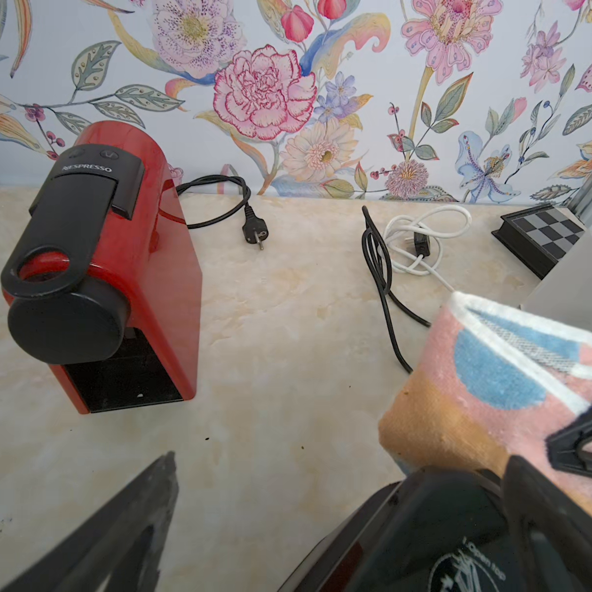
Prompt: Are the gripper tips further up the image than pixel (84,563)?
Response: Yes.

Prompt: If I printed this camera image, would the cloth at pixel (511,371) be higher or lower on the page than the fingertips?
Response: In the camera image, the cloth at pixel (511,371) appears higher than the fingertips.

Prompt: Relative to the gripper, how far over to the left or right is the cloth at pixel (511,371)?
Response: Just about 7.5 centimetres right.

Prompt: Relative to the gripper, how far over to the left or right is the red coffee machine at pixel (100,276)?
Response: Just about 15.5 centimetres left.

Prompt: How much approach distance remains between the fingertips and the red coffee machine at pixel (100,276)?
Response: 13.2 centimetres ahead.

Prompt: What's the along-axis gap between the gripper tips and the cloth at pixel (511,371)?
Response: The cloth at pixel (511,371): 5.2 centimetres.

